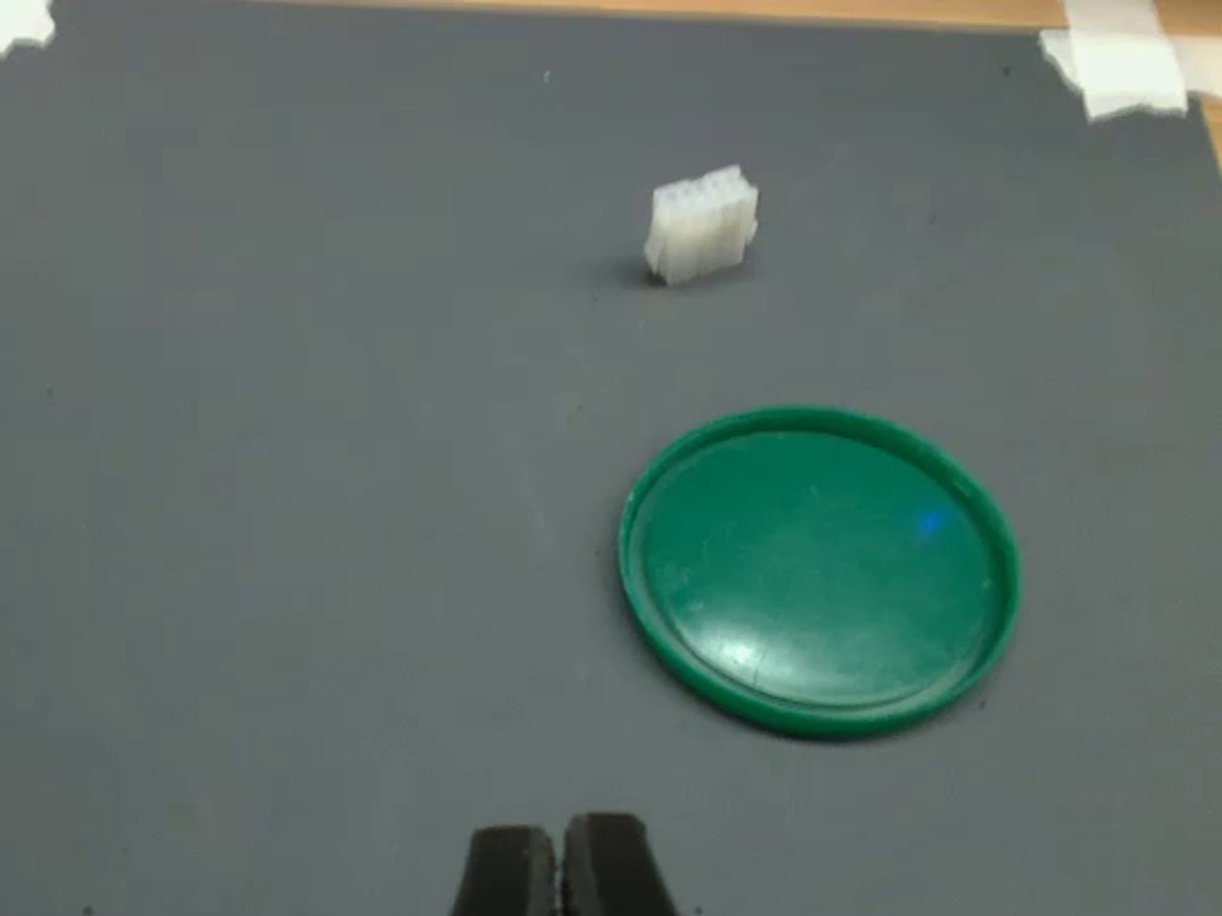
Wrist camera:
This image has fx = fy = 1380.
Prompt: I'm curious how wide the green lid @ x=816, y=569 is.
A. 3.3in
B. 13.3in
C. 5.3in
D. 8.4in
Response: A.

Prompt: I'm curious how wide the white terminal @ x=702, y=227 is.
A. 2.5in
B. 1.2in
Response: B.

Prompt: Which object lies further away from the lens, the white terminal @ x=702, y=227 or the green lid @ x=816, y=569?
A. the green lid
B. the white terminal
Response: B.

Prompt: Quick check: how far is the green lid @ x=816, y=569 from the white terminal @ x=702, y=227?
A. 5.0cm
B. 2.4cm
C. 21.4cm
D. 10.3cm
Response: D.

